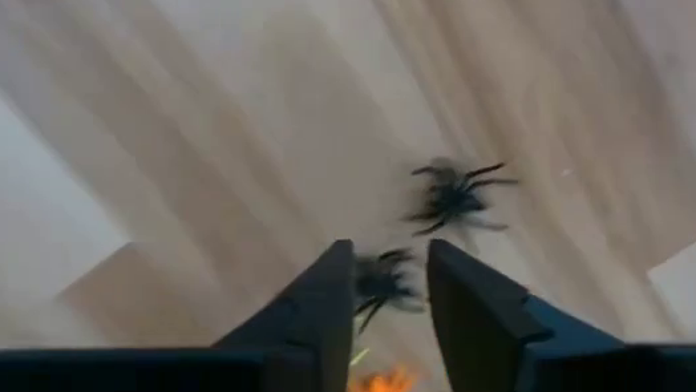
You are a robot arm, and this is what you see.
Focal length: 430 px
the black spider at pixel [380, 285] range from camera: 14.6 cm
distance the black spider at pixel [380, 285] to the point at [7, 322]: 12.6 cm
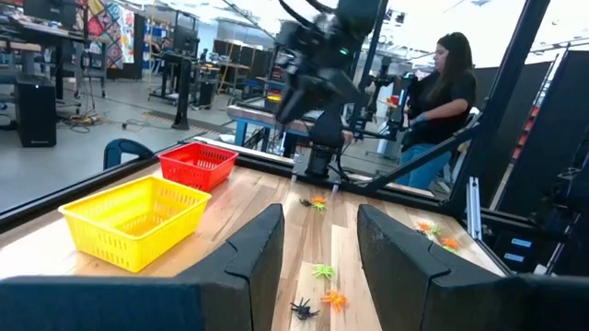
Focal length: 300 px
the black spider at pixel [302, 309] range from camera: 34.6 cm
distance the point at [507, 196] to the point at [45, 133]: 419.5 cm
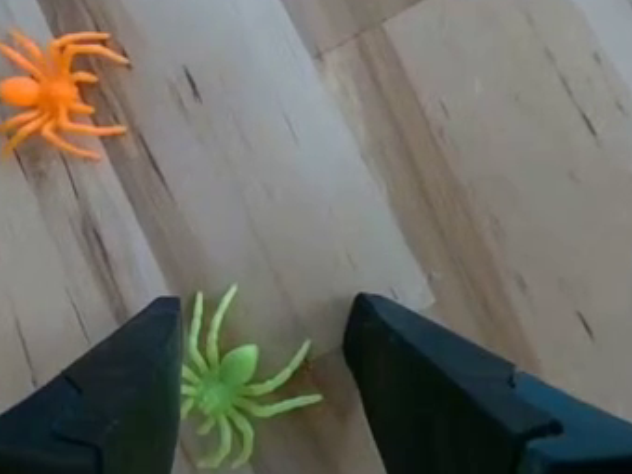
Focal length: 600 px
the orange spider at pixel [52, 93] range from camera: 9.2 cm
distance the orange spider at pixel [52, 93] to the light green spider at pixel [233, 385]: 5.5 cm
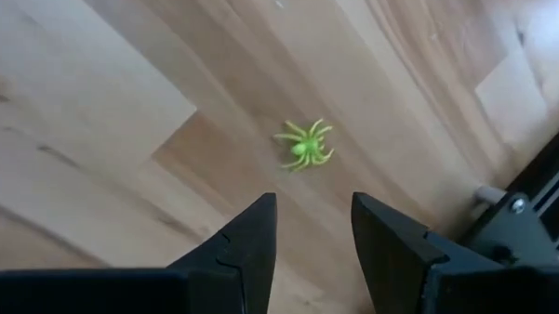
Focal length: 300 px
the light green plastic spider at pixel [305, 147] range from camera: 16.8 cm
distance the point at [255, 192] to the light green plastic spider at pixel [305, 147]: 3.8 cm
